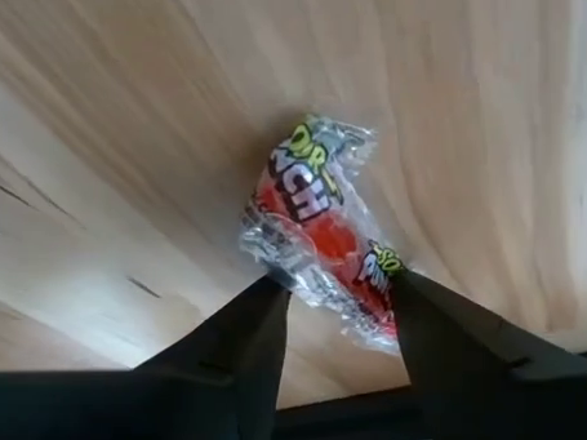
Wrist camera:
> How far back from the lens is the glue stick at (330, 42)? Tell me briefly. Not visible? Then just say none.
none
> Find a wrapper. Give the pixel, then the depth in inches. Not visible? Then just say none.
(355, 301), 3.9 in
